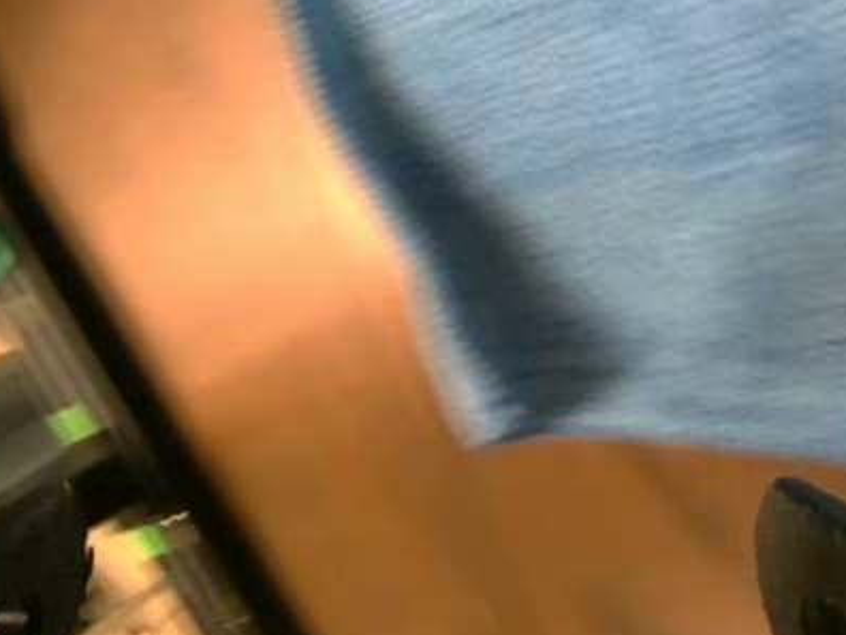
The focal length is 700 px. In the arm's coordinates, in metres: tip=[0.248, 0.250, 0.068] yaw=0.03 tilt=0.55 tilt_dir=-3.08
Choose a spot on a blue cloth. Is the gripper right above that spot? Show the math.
Blue cloth: pixel (718, 112)
Going straight down, the gripper lands at: (600, 301)
Gap right in the image ≈ 0.017 m
Gap up in the image ≈ 0.044 m
Image right, in the arm's axes = (cos(yaw), sin(yaw)) = (cos(0.03), sin(0.03)) = (1.000, 0.030)
Image up, in the arm's axes = (-sin(yaw), cos(yaw)) = (-0.030, 1.000)
Move = gap right · image right + gap up · image up = 0.017 · (1.000, 0.030) + 0.044 · (-0.030, 1.000) = (0.016, 0.045) m
Goal = tip + move = (0.248, 0.250) + (0.016, 0.045) = (0.264, 0.295) m
Distance to move = √(0.016² + 0.045²) = 0.048 m
Lined up (within 0.02 m)? 0.048 ≥ 0.02, so no
